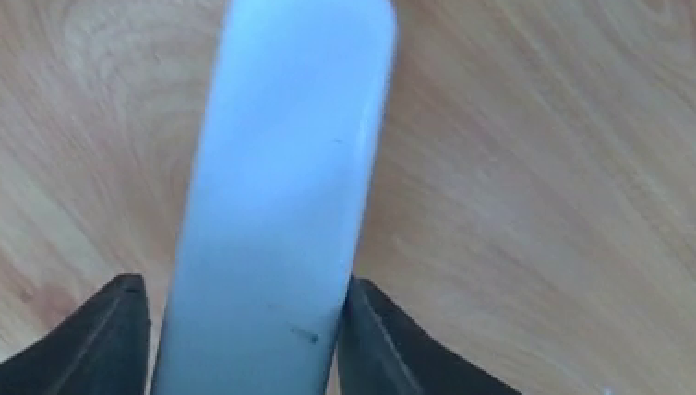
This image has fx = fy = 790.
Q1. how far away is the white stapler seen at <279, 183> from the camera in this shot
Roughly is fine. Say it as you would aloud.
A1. twelve centimetres

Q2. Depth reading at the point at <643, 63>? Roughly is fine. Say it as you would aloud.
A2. seventeen centimetres

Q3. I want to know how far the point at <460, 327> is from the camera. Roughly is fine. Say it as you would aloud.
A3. eighteen centimetres

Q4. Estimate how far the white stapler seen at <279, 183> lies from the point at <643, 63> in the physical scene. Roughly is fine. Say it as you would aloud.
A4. nine centimetres

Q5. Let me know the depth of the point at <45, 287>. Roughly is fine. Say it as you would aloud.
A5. seventeen centimetres

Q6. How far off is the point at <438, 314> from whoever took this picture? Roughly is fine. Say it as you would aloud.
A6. eighteen centimetres

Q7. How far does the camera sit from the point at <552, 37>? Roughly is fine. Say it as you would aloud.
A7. sixteen centimetres

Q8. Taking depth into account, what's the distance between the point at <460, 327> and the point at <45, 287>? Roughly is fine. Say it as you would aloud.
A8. nine centimetres

